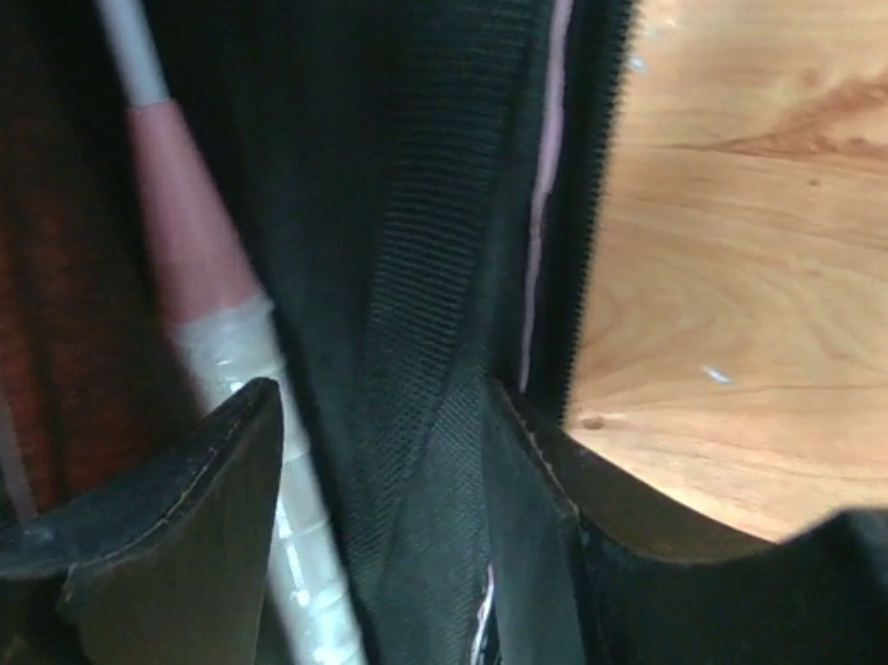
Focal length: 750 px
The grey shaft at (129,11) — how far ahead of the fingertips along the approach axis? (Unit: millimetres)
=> About 45 millimetres.
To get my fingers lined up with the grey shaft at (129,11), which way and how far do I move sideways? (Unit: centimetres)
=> 4.0 centimetres left.
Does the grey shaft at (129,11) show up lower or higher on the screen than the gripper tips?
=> Higher.
